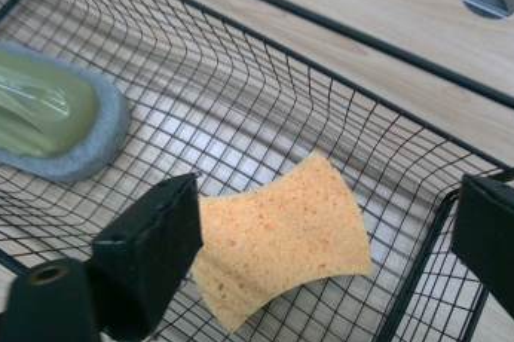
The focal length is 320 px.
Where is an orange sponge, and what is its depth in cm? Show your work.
Position in the image: (285, 234)
Edge pixels: (192, 274), (356, 206)
Apparent size = √((356 − 192)² + (274 − 206)²) = 178 px
Real size ≈ 10.0 cm
Depth = focal length × real size / apparent size = 320 × 10.0 / 178 = 18.0 cm
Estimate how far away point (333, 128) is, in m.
0.232
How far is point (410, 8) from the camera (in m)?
0.261
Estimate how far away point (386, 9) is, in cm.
26.1
